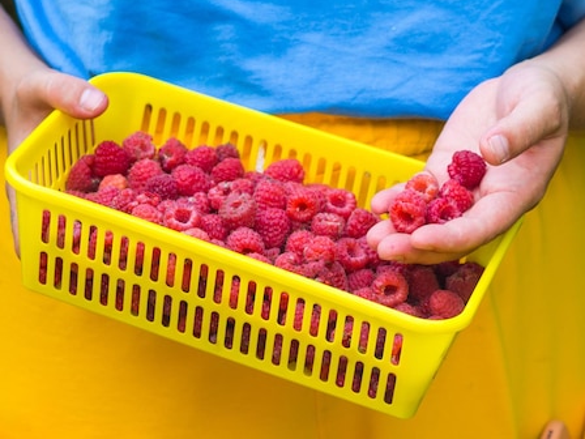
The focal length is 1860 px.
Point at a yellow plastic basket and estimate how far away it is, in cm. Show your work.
Position in the image: (205, 269)
Edge pixels: (9, 156), (444, 356)
Apparent size = √((444 − 9)² + (356 − 156)²) = 479 px
Real size ≈ 26.0 cm
Depth = focal length × real size ÷ apparent size = 1860 × 26.0 ÷ 479 = 101.0 cm
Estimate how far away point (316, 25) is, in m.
1.116
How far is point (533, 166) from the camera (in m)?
1.059
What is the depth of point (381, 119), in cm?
112.2
